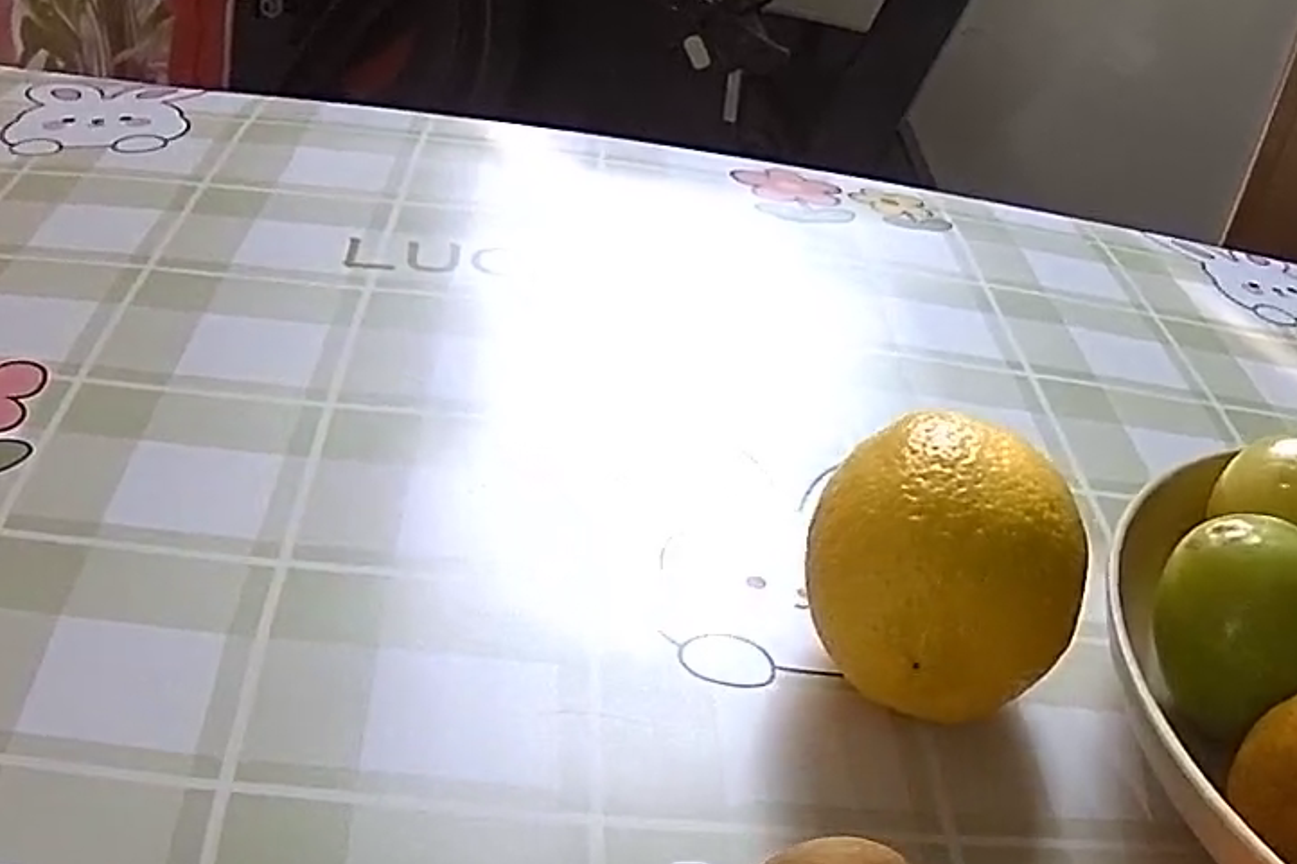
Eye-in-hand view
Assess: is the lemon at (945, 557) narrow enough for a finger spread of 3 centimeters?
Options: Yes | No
No
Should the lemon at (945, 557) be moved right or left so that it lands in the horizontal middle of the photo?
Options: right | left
left
